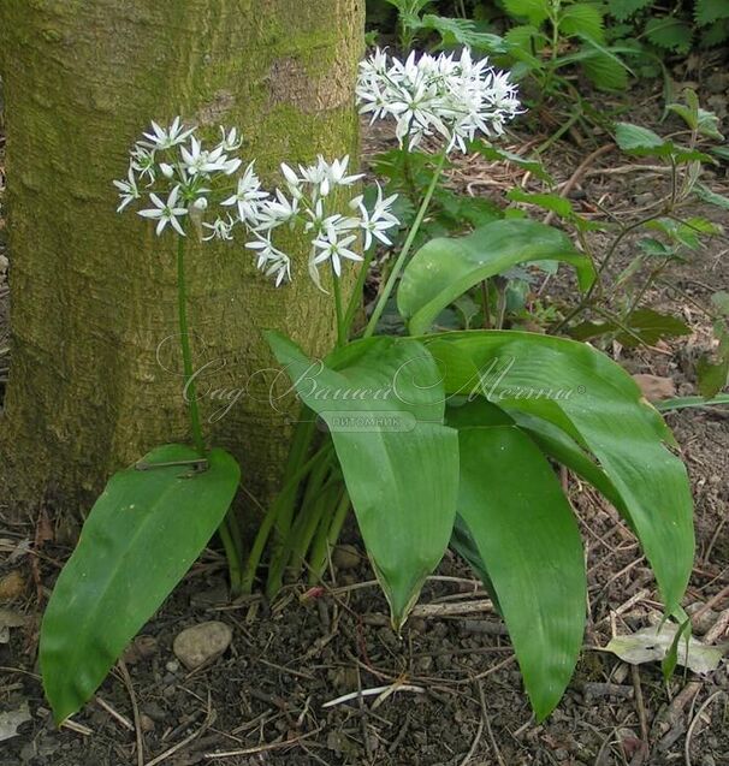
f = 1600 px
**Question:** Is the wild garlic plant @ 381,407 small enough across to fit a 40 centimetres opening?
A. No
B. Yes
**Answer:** B. Yes

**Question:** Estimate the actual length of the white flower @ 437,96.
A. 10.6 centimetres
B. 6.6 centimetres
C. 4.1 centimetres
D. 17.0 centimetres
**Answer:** B. 6.6 centimetres

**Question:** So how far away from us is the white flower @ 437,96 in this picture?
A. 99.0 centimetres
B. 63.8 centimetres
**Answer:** B. 63.8 centimetres

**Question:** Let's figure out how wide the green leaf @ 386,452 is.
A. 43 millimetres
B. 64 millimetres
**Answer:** A. 43 millimetres

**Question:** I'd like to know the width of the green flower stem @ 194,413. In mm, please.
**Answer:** 3 millimetres

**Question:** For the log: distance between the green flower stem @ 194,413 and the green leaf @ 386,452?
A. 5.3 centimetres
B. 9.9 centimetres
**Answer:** B. 9.9 centimetres

